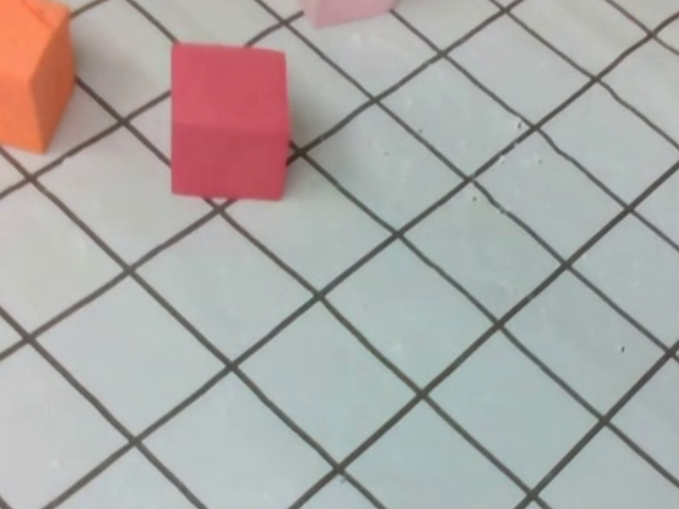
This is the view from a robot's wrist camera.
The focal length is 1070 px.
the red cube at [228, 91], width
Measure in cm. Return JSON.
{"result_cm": 3.7}
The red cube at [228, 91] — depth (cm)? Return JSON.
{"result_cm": 35.1}
